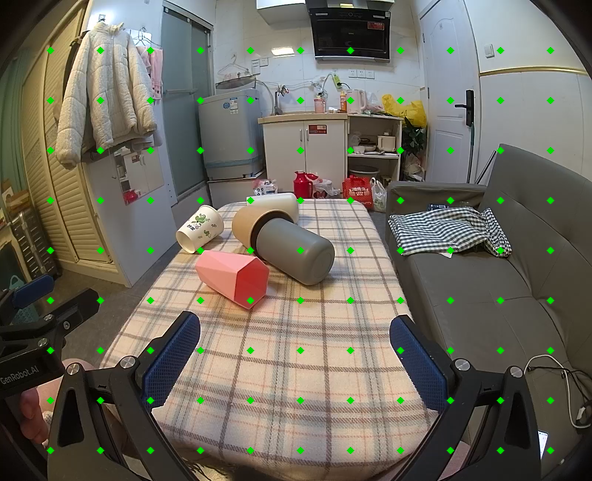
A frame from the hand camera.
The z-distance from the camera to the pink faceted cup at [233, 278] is 25.9cm.
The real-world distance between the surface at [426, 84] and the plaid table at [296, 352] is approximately 243.2cm.
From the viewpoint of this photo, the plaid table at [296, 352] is 23.0cm away.
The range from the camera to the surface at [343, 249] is 39.9cm.
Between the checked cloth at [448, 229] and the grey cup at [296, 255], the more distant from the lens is the checked cloth.
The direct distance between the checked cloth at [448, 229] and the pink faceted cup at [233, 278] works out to 85.2cm.
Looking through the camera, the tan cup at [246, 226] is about 35.7cm away.
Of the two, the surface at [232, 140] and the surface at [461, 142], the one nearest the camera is the surface at [461, 142].
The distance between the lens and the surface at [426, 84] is 148.8cm.
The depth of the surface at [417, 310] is 60.2cm.
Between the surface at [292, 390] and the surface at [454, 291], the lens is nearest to the surface at [292, 390].
